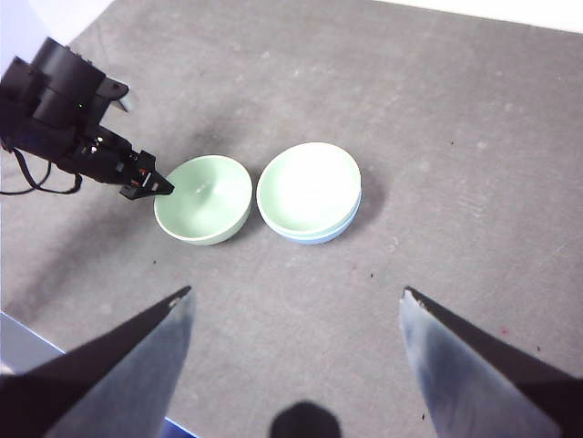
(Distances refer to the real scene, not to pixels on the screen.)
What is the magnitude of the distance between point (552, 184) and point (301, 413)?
0.42m

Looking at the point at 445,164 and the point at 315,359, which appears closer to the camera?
the point at 315,359

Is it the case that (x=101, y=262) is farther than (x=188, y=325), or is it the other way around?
(x=101, y=262)

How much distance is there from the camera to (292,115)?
0.67 metres

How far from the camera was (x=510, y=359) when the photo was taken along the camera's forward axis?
0.09 meters

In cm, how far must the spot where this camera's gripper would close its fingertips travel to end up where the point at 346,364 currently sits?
36.6

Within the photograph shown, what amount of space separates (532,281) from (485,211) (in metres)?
0.10

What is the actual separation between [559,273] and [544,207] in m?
0.09

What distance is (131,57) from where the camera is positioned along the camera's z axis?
2.616ft

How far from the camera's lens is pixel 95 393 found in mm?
76

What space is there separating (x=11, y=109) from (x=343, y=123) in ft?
1.41

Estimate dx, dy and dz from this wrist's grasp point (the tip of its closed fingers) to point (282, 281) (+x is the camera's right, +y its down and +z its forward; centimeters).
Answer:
(-2.0, 5.7, 39.6)

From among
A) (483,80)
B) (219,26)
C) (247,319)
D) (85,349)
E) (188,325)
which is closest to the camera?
(85,349)

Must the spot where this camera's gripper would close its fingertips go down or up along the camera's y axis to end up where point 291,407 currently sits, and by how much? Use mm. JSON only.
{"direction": "down", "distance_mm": 180}

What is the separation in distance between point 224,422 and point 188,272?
19.5 cm

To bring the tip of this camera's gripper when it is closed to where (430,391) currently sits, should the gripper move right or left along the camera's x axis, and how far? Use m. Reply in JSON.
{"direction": "right", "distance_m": 0.035}

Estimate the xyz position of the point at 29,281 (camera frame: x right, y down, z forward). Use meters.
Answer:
(-0.379, 0.090, 0.581)

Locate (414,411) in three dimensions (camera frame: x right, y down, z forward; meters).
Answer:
(0.122, 0.204, 0.435)

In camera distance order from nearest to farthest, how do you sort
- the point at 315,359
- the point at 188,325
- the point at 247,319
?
1. the point at 188,325
2. the point at 315,359
3. the point at 247,319

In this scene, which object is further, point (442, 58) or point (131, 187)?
point (442, 58)

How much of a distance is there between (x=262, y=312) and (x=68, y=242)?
318 mm

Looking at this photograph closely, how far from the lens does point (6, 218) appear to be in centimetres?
64.4

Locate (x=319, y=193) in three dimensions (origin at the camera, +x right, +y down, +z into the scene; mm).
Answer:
(29, -33, 576)

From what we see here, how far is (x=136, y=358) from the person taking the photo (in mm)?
90

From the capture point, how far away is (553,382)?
7.1cm

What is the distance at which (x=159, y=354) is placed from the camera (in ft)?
0.33

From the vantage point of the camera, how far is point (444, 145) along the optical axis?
0.59 metres
